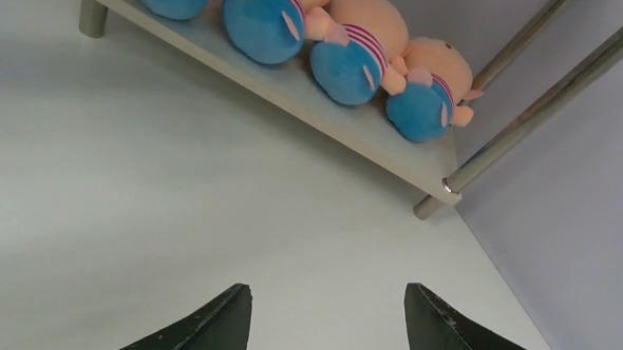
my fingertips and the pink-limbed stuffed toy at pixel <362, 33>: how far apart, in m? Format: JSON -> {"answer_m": 0.428}
